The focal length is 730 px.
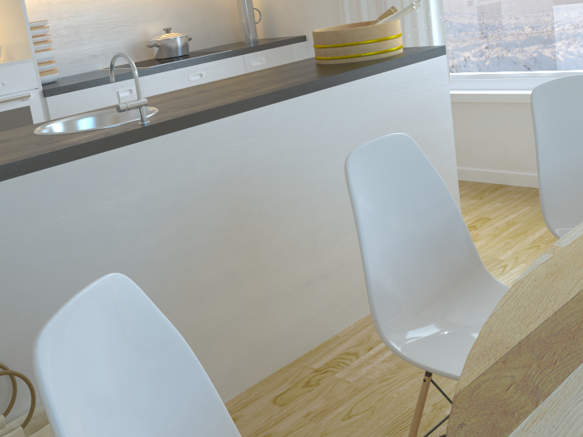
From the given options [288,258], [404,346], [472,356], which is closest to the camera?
[472,356]

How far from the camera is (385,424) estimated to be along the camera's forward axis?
7.29 ft

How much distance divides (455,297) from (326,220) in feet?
2.98

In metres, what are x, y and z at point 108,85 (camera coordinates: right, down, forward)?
(-1.02, -0.74, 3.97)

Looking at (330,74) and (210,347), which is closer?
(210,347)

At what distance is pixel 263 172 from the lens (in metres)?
2.42

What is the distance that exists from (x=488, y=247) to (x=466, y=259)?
1.60 meters

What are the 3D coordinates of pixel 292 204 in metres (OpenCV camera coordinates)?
(0.00, -0.05, 2.54)

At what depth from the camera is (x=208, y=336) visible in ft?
7.69

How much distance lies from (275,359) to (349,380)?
0.27 m

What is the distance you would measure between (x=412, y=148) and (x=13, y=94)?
253cm

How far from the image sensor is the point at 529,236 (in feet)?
11.4

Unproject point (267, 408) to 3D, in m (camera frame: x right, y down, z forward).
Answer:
(-0.08, 0.60, 2.37)

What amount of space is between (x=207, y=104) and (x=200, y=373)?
4.15 ft

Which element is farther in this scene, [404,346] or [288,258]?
[288,258]

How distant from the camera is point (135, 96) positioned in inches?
161

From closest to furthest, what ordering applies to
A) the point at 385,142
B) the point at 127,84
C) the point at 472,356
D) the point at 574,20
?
the point at 472,356 < the point at 385,142 < the point at 574,20 < the point at 127,84

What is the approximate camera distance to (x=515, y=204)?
3.93 metres

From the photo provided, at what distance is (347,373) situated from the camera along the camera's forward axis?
8.25 ft

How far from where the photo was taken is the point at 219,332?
2.38 metres

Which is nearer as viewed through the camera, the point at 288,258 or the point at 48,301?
the point at 48,301

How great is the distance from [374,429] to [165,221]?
0.86 meters

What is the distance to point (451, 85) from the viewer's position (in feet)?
14.4
